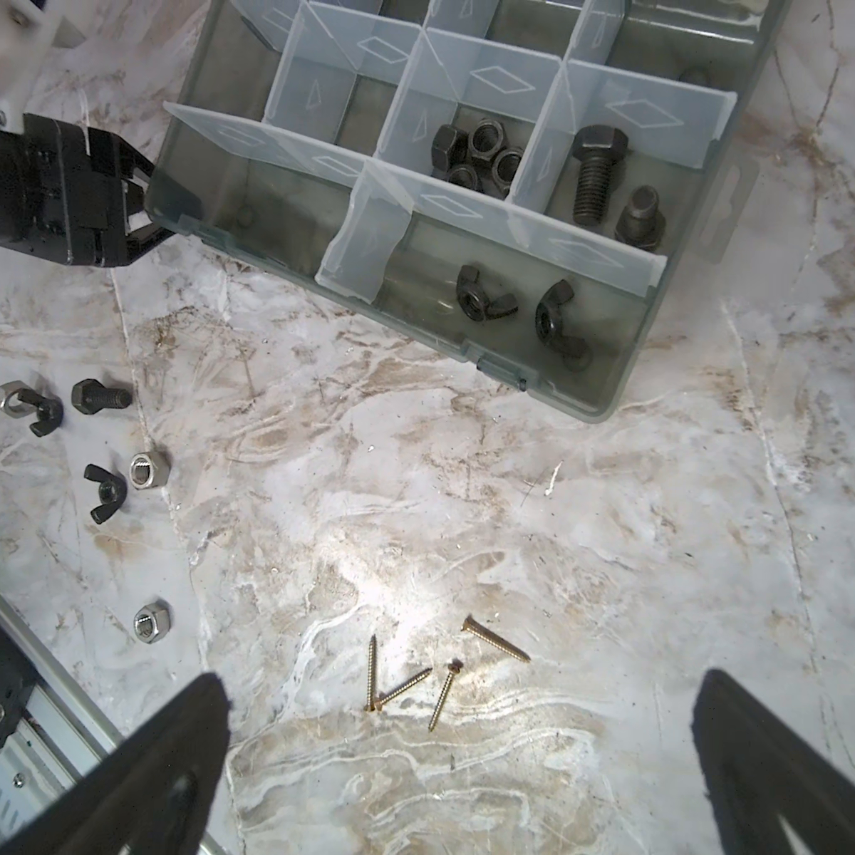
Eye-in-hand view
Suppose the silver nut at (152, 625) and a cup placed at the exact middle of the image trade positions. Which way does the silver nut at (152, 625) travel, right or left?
right

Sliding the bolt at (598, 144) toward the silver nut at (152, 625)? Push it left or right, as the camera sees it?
left

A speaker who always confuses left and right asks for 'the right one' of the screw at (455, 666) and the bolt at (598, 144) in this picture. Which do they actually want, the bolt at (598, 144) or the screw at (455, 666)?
the screw

